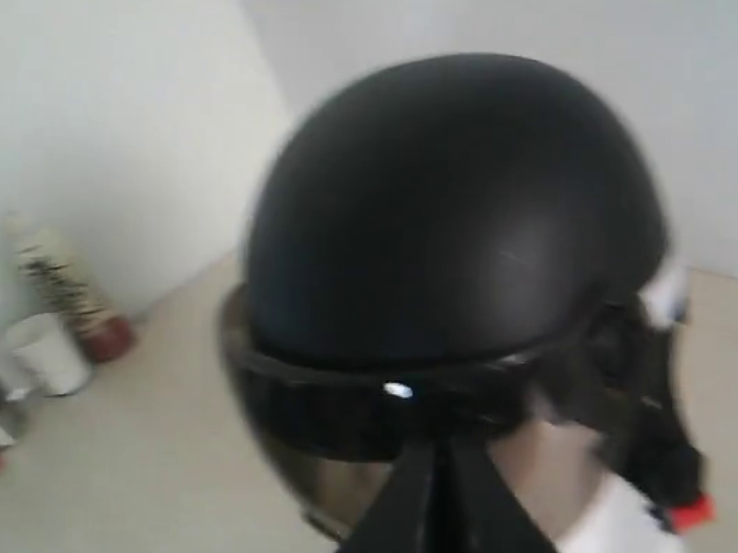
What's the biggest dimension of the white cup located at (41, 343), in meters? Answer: 0.107 m
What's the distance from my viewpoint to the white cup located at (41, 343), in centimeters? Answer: 86.3 cm
